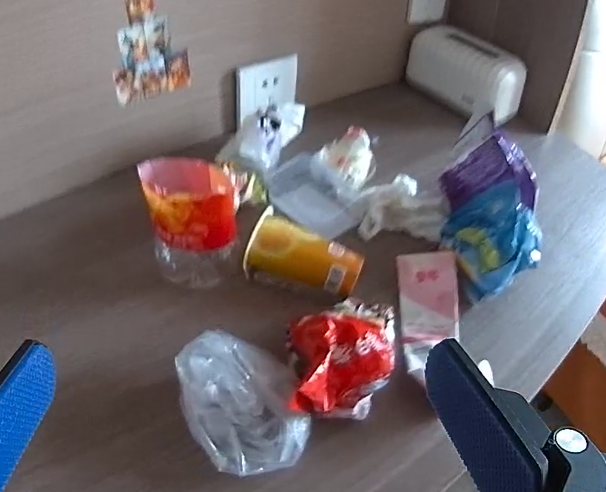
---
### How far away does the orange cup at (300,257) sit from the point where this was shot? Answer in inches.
about 14.1 inches

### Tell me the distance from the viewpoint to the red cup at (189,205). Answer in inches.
about 12.2 inches

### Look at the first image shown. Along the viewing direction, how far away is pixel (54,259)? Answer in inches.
about 14.8 inches

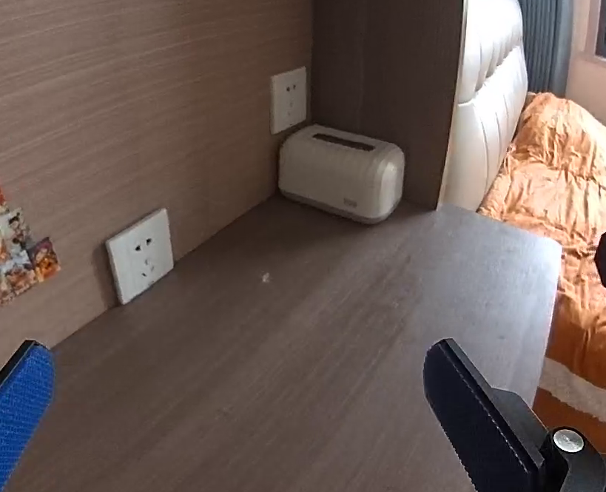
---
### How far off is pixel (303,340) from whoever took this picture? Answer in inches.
about 18.0 inches

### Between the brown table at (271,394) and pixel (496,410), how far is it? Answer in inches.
about 13.3 inches

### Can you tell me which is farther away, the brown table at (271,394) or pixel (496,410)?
the brown table at (271,394)

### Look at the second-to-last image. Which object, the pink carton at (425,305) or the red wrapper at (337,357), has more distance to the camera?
the pink carton

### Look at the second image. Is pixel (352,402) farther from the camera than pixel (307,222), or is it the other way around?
pixel (307,222)

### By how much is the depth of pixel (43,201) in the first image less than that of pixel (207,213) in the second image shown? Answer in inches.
5.7 inches

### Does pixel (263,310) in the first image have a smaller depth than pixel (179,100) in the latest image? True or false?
true

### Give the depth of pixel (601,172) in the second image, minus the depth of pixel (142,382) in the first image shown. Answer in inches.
45.7 inches

